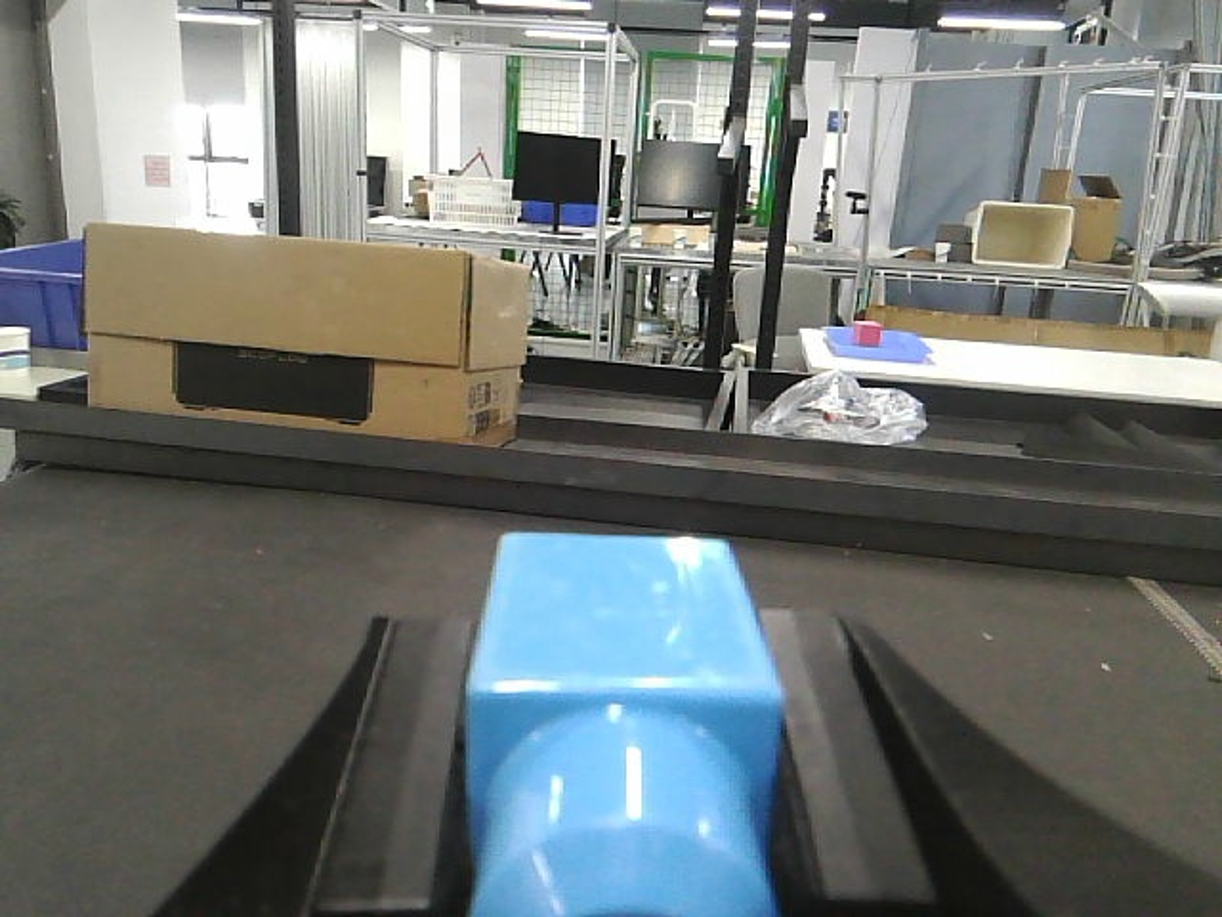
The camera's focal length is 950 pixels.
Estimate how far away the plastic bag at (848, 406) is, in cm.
157.3
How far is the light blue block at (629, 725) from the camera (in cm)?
8.6
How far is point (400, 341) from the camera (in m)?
1.04
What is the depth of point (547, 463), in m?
1.02
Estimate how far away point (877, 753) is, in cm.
9.0
